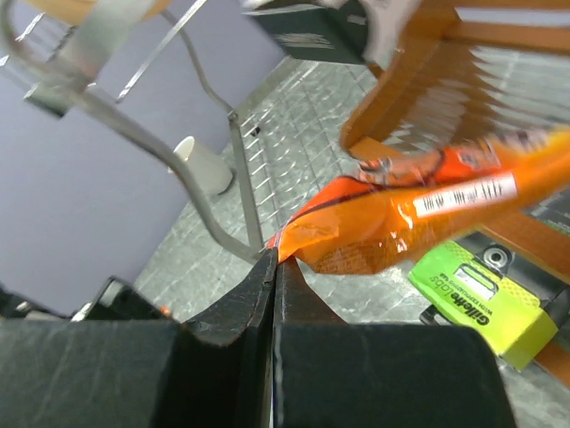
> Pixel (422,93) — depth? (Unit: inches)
12.5 inches from the camera.
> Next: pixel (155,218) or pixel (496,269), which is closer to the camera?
It looks like pixel (496,269) is nearer.
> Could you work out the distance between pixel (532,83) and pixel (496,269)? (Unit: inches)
About 5.3 inches.
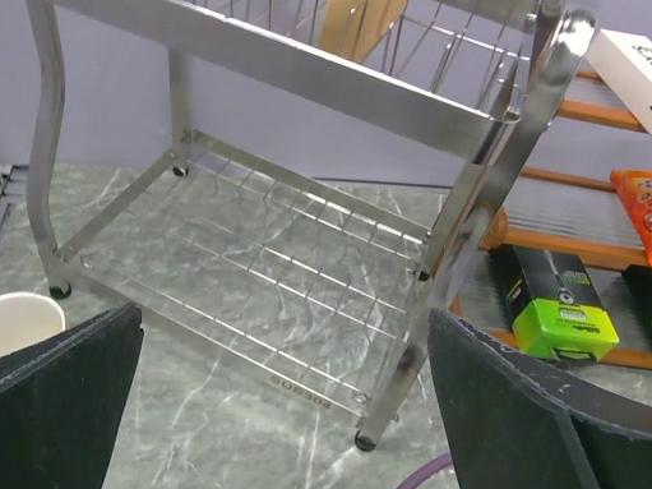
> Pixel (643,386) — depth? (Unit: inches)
25.5 inches from the camera.
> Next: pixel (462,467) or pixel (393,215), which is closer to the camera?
It looks like pixel (462,467) is nearer.
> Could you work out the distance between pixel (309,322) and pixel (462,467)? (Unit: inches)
About 19.7 inches.
